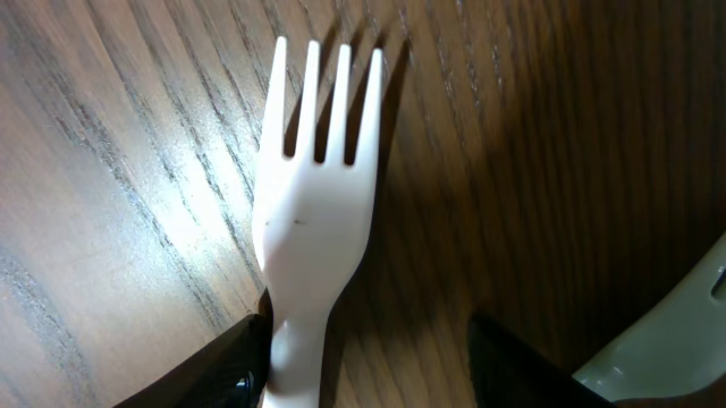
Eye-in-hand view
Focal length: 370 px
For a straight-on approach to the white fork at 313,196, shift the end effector 0.01 metres to the left and 0.04 metres up.
